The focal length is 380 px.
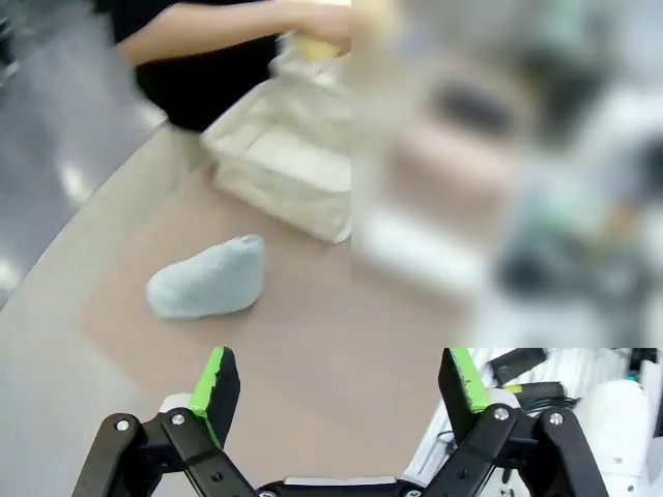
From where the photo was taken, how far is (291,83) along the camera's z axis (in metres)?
0.687

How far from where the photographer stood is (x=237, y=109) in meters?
0.663

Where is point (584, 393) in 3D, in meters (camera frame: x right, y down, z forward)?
(0.602, 0.332, 0.695)

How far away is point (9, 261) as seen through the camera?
1.474 meters

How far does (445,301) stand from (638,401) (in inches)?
14.50

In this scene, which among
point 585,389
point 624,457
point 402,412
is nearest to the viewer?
point 624,457

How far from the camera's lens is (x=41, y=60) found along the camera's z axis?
232.3cm

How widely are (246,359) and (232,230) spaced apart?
0.233 m

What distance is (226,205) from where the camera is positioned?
67.9 cm

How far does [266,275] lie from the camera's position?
622 mm

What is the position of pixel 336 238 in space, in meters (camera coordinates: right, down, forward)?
(0.012, -0.025, 0.652)

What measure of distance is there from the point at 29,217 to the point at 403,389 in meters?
2.107

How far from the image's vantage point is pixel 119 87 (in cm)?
212.2

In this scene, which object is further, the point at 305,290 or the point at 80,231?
the point at 80,231

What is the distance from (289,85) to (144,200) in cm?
126.9

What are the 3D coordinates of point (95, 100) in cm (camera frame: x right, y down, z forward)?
(-158.4, -103.2, 205.1)

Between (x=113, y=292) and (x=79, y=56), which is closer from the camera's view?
(x=113, y=292)

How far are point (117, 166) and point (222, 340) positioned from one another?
1.691 m

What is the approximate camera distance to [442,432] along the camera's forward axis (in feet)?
2.148

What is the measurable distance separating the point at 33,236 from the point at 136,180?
2.214 ft

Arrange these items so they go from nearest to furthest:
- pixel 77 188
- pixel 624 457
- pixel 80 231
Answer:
1. pixel 624 457
2. pixel 80 231
3. pixel 77 188

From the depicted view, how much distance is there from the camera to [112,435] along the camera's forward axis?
8.5 cm

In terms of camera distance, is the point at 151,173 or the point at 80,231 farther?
the point at 151,173
